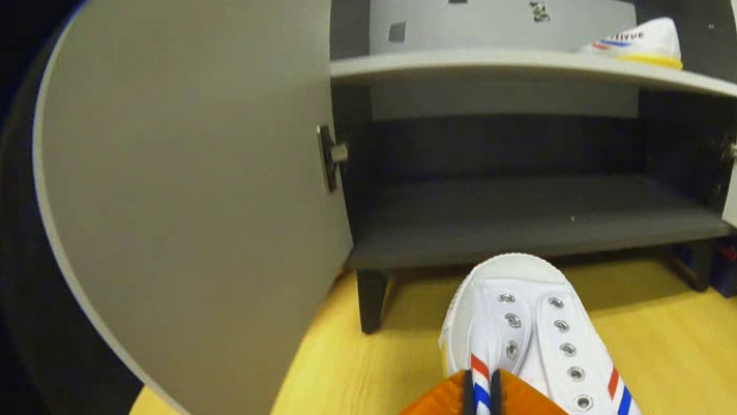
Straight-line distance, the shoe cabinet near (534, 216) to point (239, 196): 26.6 centimetres.
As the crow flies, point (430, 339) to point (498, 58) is 30.7 centimetres.
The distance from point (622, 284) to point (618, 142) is 26.1 centimetres.
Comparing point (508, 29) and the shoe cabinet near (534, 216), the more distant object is point (508, 29).
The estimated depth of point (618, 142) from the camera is 40.0 centimetres.
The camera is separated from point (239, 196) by 15.8 centimetres.
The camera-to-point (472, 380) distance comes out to 10.7 centimetres.
